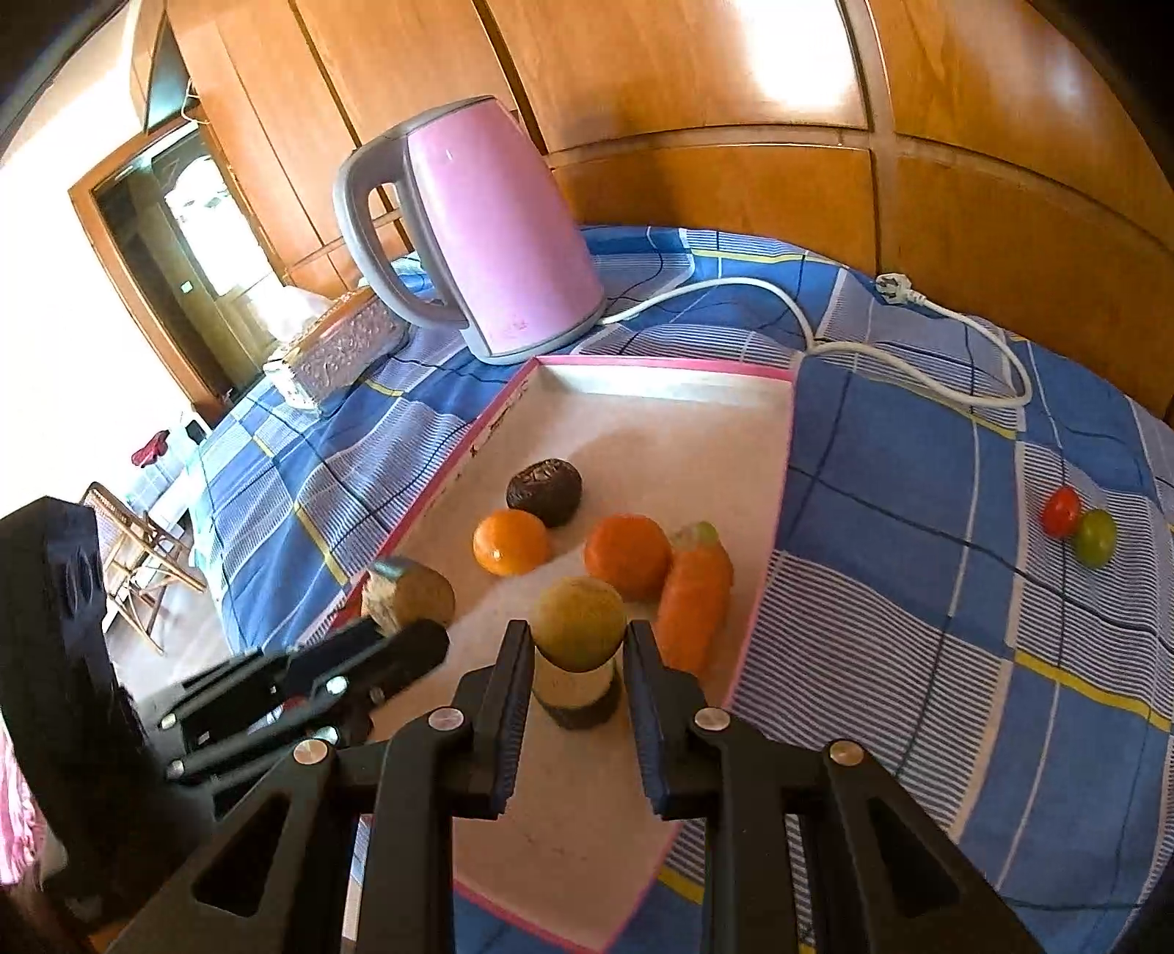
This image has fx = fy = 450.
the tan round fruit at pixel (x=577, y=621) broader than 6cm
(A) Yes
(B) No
B
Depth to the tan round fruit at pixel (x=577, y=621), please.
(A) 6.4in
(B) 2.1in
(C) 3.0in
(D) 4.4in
D
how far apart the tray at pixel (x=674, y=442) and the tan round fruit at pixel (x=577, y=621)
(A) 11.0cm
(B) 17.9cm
B
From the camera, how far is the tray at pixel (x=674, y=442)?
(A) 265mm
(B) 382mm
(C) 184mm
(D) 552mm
A
